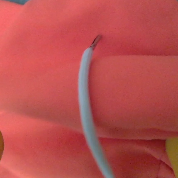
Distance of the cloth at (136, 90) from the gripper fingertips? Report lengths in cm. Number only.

4.1

